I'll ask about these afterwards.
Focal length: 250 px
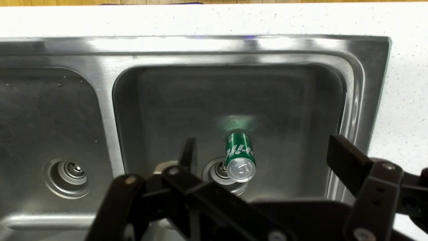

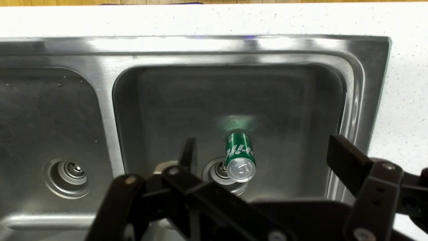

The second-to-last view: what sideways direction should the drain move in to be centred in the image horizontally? right
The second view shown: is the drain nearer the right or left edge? left
